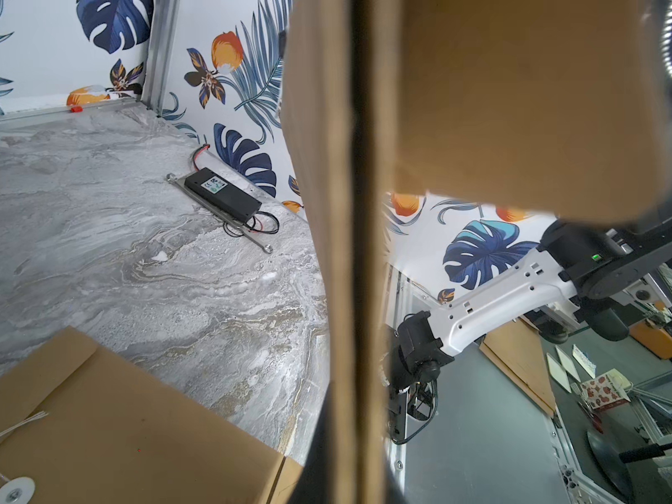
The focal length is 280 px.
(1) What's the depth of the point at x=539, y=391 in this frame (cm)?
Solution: 75.4 centimetres
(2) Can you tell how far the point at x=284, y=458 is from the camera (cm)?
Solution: 37.5 centimetres
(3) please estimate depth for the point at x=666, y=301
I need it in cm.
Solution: 33.1 centimetres
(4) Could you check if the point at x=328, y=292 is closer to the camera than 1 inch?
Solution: no
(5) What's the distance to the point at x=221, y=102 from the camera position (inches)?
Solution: 27.4 inches
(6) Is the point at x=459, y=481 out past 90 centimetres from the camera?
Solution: no
